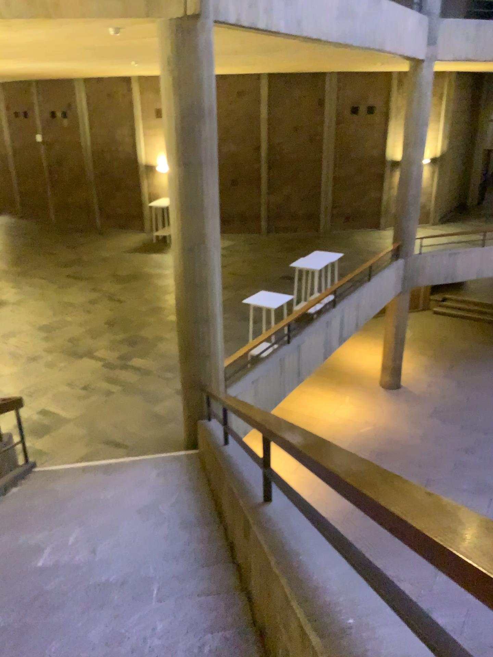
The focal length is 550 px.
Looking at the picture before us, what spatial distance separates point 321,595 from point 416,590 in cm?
59

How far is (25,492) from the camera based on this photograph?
15.9 feet

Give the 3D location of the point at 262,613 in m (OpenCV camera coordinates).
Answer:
(0.06, 1.06, 1.99)

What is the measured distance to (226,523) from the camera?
3.13 meters

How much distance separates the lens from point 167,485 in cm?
472

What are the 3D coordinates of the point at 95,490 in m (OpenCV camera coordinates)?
(-1.31, 1.47, 4.77)

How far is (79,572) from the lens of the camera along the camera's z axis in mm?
3018

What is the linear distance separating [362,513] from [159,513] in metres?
3.04

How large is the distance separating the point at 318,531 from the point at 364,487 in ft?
2.00

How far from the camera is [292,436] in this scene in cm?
172

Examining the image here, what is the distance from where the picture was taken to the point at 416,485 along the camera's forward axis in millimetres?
1058

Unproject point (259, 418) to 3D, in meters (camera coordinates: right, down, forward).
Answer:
(0.05, 0.36, 2.03)

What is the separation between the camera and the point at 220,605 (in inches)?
93.8

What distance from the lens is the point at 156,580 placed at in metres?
2.86

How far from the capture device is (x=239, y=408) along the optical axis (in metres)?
2.63
